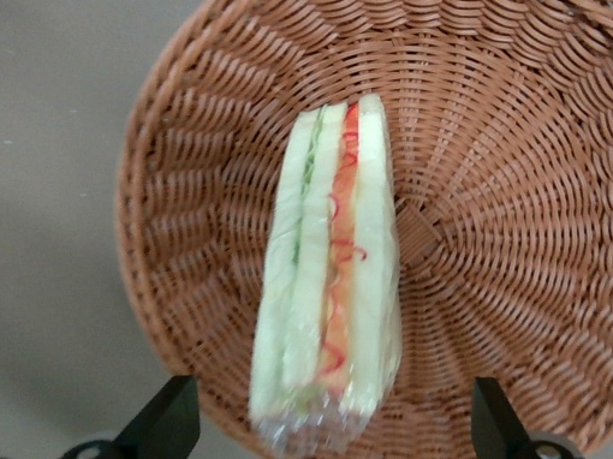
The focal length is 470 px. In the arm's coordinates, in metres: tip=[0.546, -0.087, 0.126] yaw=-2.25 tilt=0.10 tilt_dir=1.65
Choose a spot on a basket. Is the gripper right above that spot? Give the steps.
Basket: pixel (560, 195)
Going straight down, the gripper lands at: (340, 375)
Gap right in the image ≈ 0.107 m
Gap up in the image ≈ 0.050 m
Image right, in the arm's axes = (cos(yaw), sin(yaw)) = (cos(-2.25), sin(-2.25)) = (-0.628, -0.778)
Image up, in the arm's axes = (-sin(yaw), cos(yaw)) = (0.778, -0.628)
Move = gap right × image right + gap up × image up = 0.107 × (-0.628, -0.778) + 0.050 × (0.778, -0.628) = (-0.028, -0.115) m
Target = tip + move = (0.546, -0.087) + (-0.028, -0.115) = (0.518, -0.202) m
Distance to move = √((-0.028)² + (-0.115)²) = 0.118 m
Lined up (within 0.02 m)? 0.118 ≥ 0.02, so no
